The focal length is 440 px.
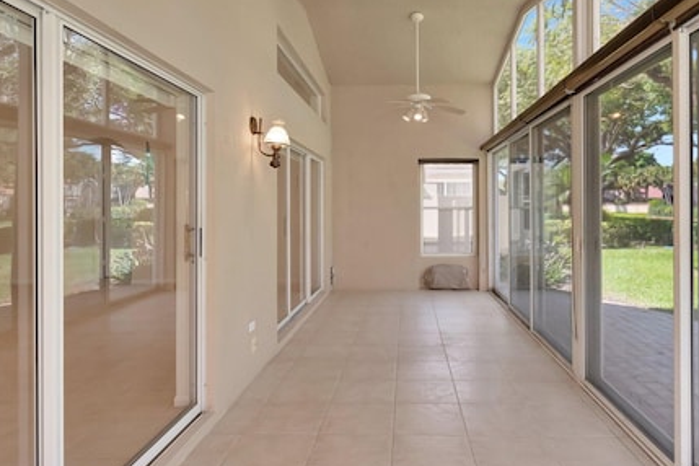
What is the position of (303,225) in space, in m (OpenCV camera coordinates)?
(-0.55, -0.11, 5.88)

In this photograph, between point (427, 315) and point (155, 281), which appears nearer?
point (155, 281)

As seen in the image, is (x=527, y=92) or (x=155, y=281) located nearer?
(x=155, y=281)

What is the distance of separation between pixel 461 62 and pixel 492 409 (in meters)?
5.05

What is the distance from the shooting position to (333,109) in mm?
7362

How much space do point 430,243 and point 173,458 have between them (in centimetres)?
545

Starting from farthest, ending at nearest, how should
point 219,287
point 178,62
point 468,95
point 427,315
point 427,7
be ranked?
1. point 468,95
2. point 427,315
3. point 427,7
4. point 219,287
5. point 178,62

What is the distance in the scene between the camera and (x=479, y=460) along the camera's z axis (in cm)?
233

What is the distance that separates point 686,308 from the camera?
1.94 metres

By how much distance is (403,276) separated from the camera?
7350 millimetres

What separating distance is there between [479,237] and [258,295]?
4.46m

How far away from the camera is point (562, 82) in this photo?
10.2 ft

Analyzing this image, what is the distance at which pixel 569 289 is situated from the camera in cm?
351

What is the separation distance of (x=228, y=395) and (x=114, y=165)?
5.65 ft

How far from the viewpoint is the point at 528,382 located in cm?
331

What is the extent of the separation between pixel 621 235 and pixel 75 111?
3027mm

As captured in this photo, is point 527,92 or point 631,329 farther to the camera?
point 527,92

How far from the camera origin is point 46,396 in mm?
1806

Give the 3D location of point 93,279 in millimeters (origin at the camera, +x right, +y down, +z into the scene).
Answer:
(-1097, 195, 2125)

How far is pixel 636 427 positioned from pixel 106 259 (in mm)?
2970

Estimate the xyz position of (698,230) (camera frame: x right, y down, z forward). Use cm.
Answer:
(167, -1, 189)

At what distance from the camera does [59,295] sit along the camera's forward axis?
1845 mm

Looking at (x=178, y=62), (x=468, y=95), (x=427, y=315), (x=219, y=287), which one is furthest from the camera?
(x=468, y=95)
